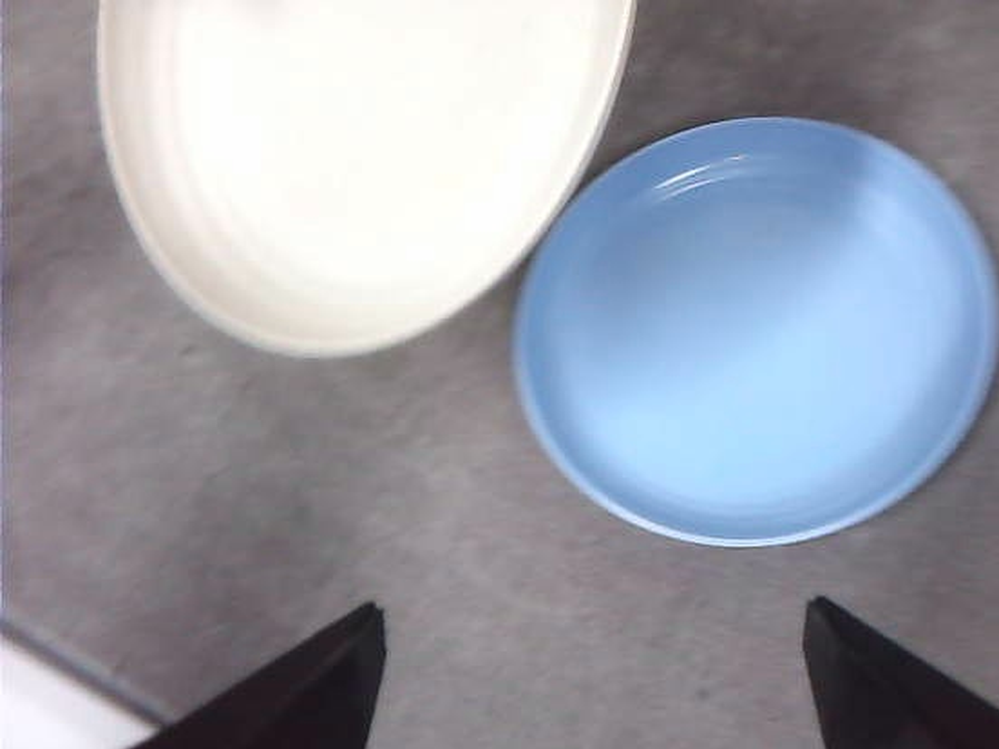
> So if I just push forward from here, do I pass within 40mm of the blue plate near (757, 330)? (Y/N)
N.
